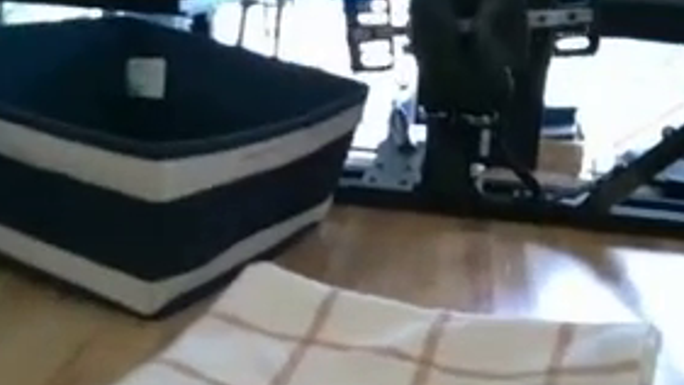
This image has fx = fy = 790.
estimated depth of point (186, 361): 0.379 m
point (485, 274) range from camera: 0.640 m
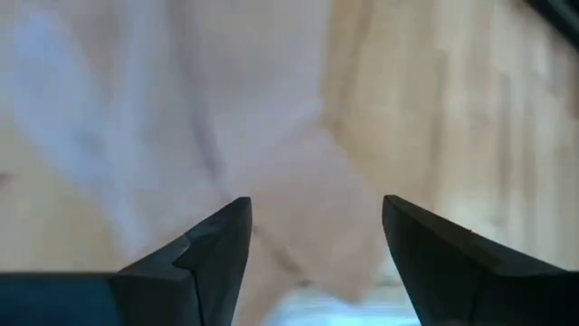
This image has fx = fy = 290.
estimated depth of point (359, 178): 0.222 m
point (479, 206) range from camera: 0.284 m
